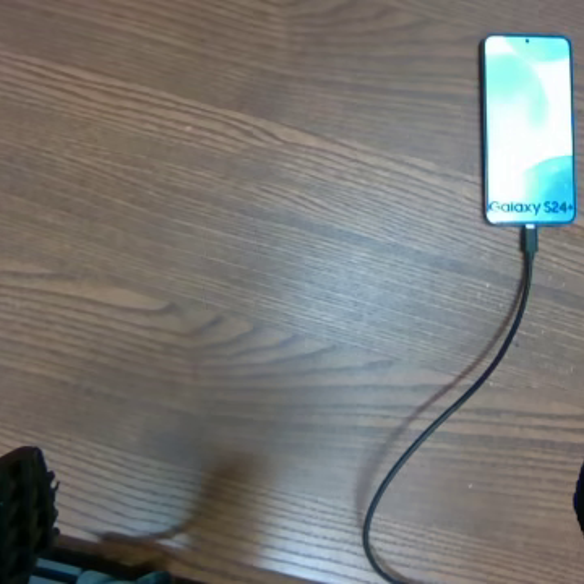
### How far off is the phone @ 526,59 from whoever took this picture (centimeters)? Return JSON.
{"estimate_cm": 42.8}

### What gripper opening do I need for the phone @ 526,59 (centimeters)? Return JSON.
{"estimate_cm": 7.5}

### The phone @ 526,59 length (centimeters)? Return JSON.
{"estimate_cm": 15.6}

